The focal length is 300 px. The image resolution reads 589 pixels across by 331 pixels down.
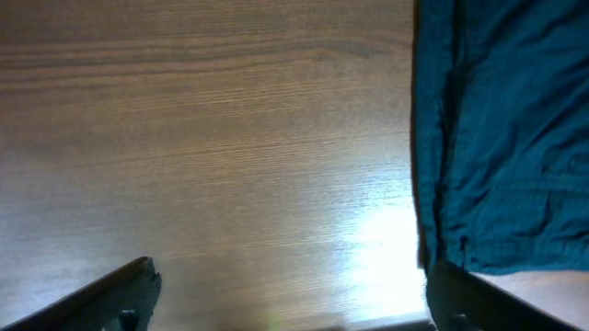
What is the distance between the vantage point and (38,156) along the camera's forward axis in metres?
0.27

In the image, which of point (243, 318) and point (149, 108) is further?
point (243, 318)

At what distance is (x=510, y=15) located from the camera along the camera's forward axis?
259mm

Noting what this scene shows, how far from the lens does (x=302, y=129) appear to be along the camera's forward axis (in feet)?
0.93

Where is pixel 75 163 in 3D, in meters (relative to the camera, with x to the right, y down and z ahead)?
(-0.200, -0.002, 0.274)

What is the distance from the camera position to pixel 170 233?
30.0cm

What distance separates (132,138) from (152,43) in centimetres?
8.6

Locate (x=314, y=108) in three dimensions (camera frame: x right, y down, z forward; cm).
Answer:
(2.1, -5.2, 28.0)

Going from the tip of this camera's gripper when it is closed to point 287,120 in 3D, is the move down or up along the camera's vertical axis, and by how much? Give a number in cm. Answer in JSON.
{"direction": "up", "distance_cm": 7.6}

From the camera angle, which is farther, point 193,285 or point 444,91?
point 193,285

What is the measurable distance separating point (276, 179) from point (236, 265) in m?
0.10

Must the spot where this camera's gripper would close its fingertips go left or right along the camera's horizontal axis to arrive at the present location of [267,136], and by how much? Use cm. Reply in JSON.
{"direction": "left", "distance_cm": 2.3}

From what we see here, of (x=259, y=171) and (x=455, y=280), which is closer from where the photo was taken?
(x=455, y=280)

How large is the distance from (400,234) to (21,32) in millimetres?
395

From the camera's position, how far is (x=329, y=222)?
12.27 inches

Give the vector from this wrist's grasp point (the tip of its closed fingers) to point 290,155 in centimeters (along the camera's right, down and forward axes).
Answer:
(-0.1, -4.4, 19.5)

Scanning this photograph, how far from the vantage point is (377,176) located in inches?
11.94

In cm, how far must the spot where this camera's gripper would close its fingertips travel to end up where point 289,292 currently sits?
25.8

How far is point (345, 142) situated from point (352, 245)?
0.373 feet

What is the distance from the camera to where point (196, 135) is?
277 mm

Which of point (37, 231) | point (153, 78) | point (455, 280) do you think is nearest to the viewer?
point (455, 280)

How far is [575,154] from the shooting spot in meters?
0.29

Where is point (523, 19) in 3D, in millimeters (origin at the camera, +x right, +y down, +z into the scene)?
(203, -128, 260)

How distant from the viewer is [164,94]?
265mm

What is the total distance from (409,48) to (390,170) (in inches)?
4.62

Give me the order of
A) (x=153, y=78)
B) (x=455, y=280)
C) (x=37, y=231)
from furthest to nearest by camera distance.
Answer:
(x=37, y=231), (x=153, y=78), (x=455, y=280)

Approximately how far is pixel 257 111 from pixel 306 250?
0.15m
